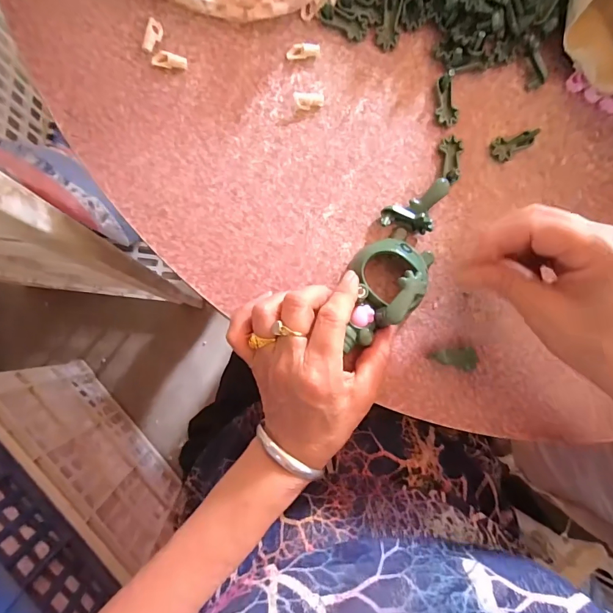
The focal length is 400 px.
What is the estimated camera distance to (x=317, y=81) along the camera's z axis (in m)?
0.307

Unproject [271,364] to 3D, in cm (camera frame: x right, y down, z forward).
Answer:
(-2.3, 3.9, 26.3)

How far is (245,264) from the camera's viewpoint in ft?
0.947

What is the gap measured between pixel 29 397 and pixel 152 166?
1.954 feet

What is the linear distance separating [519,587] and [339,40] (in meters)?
0.385

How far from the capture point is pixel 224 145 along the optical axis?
293mm

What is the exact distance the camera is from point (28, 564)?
0.467 meters

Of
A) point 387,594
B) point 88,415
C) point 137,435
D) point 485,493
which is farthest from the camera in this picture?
point 137,435

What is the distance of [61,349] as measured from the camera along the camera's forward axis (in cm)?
94.9

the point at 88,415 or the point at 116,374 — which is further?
the point at 116,374

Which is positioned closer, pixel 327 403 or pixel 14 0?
pixel 327 403

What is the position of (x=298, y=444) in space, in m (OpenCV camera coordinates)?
(-0.005, 0.092, 0.266)

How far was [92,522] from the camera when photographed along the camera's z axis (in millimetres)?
582

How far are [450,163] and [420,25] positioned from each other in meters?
0.115

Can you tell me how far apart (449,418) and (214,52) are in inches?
12.97

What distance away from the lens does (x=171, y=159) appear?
0.937 ft

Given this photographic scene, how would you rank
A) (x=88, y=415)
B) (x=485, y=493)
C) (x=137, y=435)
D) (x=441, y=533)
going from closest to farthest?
(x=441, y=533) → (x=485, y=493) → (x=88, y=415) → (x=137, y=435)

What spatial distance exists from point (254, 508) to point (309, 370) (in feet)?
0.353

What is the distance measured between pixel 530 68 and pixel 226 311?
325mm

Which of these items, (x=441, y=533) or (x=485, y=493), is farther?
(x=485, y=493)

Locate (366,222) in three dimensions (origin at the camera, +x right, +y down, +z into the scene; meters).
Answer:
(0.046, -0.065, 0.306)

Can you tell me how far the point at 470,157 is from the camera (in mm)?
323

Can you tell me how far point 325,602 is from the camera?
211 millimetres
